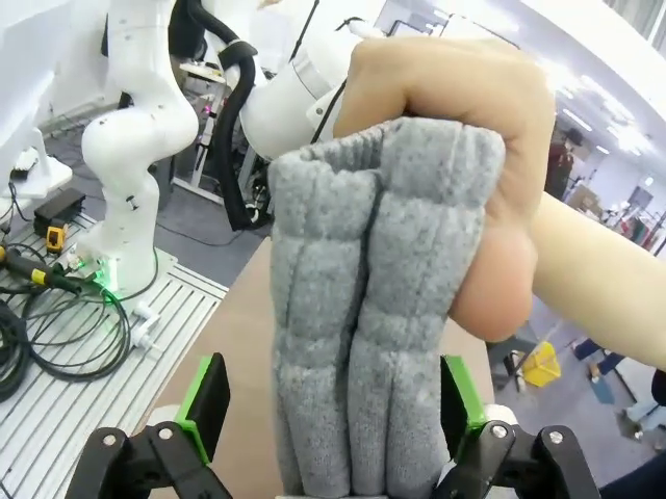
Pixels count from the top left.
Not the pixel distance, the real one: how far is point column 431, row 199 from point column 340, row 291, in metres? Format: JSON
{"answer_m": 0.033}

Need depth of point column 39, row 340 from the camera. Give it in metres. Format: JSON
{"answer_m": 0.540}

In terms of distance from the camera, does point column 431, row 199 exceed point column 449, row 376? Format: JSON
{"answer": false}

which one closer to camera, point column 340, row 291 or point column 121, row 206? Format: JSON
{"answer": "point column 340, row 291"}

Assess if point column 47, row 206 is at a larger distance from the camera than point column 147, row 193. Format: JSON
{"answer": true}

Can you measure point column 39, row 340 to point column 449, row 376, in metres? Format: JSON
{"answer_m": 0.736}

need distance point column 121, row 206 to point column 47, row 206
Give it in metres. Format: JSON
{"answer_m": 0.340}

